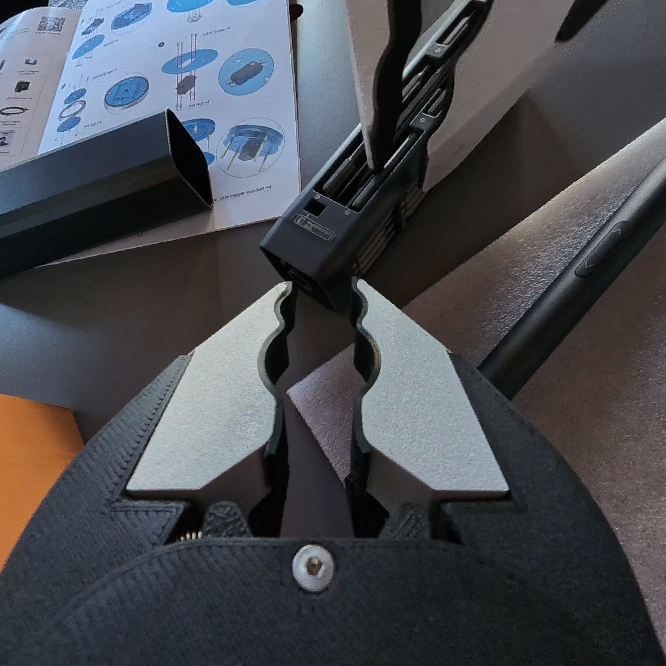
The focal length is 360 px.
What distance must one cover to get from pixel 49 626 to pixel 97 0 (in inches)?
18.09

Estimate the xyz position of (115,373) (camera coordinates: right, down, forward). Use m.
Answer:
(-0.118, 0.021, 0.194)

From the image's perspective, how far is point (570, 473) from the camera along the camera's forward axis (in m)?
0.068

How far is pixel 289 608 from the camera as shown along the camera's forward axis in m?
0.048

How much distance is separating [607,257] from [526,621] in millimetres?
140

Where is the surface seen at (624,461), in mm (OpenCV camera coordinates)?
(104, 45, 134)

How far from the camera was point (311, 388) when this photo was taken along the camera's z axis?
0.167 m

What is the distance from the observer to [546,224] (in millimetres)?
165

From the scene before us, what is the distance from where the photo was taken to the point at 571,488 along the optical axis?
0.066 m

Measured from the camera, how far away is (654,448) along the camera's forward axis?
13.3 centimetres

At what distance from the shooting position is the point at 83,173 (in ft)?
0.598

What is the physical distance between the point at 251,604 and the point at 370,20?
5.69 inches

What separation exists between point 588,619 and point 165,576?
2.26 inches

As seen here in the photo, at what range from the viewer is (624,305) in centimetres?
14.9

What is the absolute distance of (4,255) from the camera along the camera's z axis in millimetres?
207

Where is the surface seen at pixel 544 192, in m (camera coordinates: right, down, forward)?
(0.101, -0.068, 0.173)
